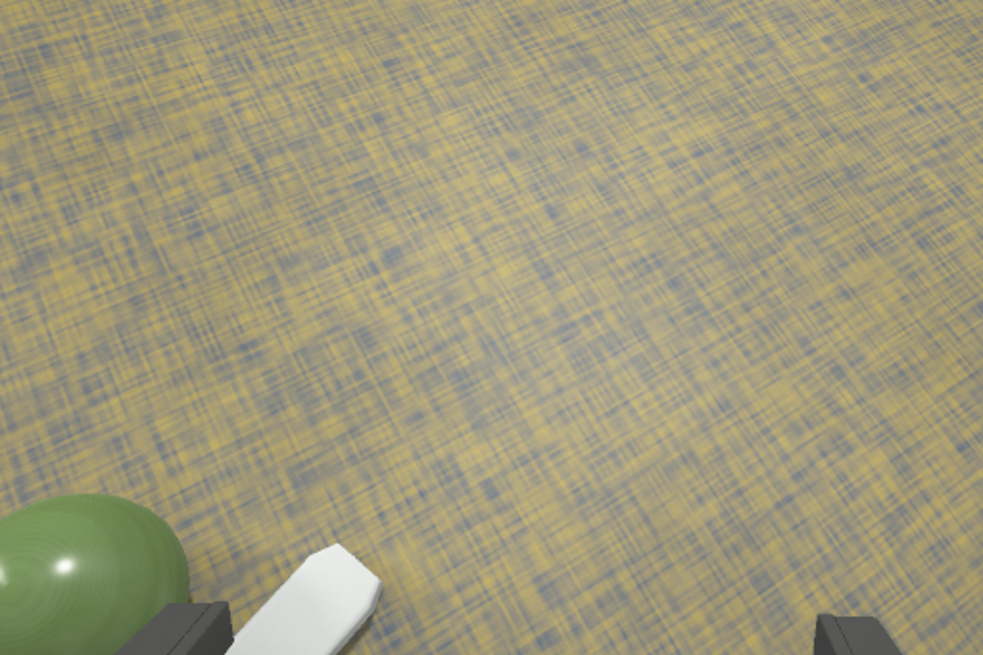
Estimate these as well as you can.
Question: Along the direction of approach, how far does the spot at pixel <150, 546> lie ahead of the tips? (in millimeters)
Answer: About 39 mm, forward only.

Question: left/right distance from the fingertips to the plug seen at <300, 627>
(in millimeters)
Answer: It comes to 57 mm left.

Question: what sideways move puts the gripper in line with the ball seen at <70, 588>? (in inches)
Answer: That's 3.5 in left.

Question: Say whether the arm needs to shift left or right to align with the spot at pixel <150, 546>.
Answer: Left, as far as I can tell.

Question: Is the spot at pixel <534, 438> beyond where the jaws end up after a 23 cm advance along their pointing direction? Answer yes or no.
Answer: No.

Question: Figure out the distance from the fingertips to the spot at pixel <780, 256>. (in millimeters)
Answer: 163 mm.

